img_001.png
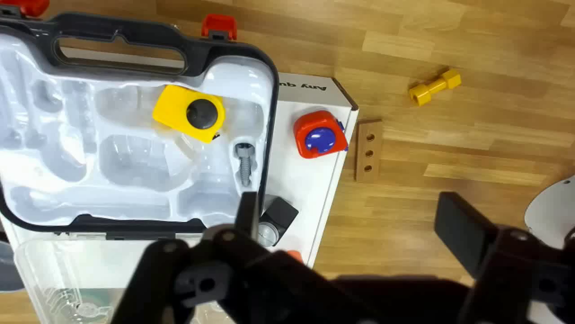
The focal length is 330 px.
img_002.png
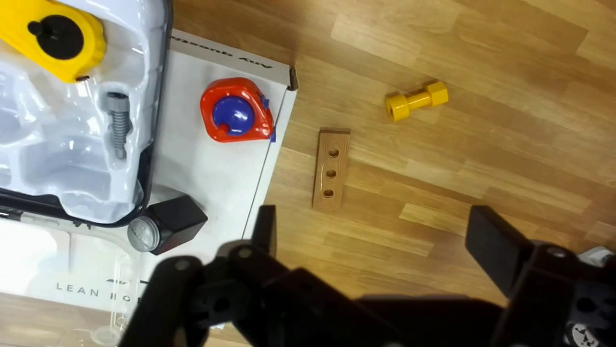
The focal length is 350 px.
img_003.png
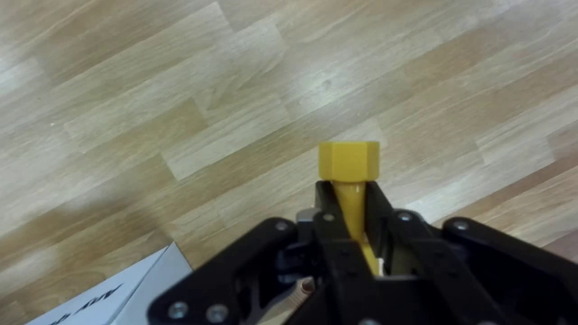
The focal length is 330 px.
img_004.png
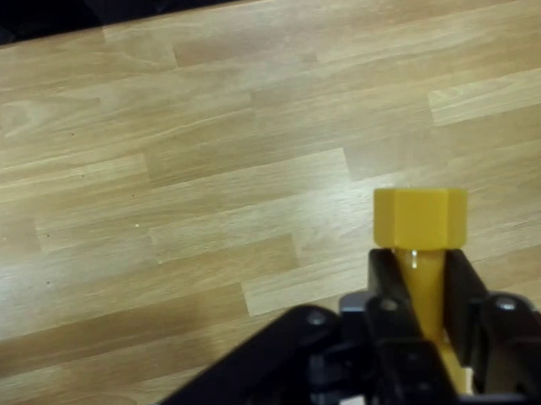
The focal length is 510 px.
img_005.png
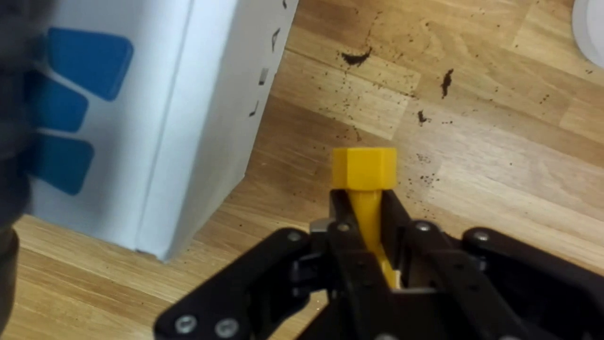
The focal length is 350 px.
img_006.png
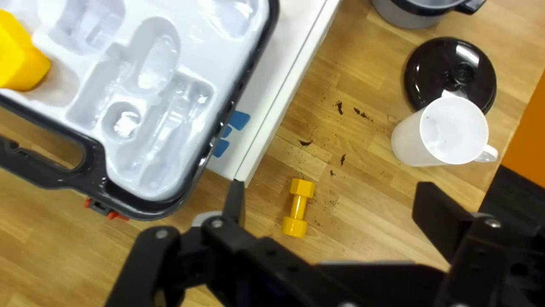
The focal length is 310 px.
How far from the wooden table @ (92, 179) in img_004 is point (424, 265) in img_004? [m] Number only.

0.294

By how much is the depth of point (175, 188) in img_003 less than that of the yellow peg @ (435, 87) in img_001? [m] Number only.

0.219

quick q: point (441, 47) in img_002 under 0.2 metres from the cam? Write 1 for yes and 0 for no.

0

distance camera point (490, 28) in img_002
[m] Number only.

0.413

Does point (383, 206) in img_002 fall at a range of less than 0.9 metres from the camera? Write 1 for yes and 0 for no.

1

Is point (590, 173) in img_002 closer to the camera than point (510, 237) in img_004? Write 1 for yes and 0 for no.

0

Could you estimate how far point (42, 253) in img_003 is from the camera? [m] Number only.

0.277

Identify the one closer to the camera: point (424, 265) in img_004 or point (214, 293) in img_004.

point (424, 265) in img_004

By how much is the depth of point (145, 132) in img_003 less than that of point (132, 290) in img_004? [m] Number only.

0.121

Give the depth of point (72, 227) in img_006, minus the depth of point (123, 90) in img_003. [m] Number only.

0.124

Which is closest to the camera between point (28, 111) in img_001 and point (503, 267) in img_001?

point (503, 267) in img_001

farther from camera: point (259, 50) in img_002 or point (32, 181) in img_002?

point (259, 50) in img_002

